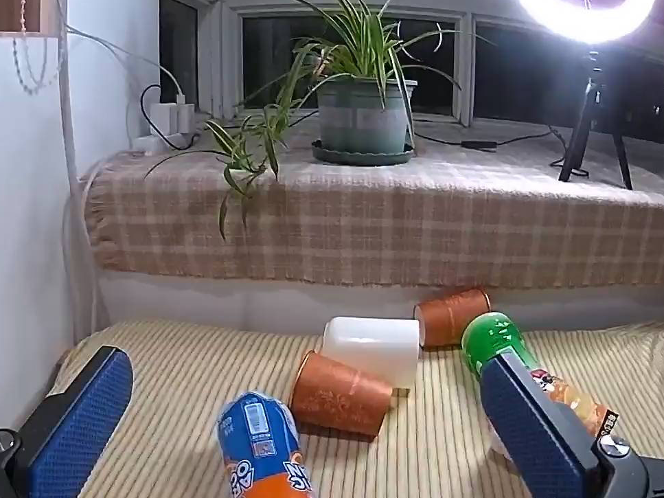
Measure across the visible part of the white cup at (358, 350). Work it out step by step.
Physical span: about 9.5 cm
Edge pixels: (320, 349), (418, 354)
Apparent span = sqrt((418 - 320)^2 + (354 - 349)^2) = 98 px
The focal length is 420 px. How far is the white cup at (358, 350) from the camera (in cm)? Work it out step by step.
Depth = focal length * physical span / apparent span = 420 * 9.5 / 98 = 40.7 cm
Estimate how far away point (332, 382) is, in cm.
34.8
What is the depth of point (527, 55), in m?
1.06
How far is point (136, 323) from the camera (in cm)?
53.7
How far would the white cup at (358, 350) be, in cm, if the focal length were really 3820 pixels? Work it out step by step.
Depth = focal length * physical span / apparent span = 3820 * 9.5 / 98 = 370.3 cm
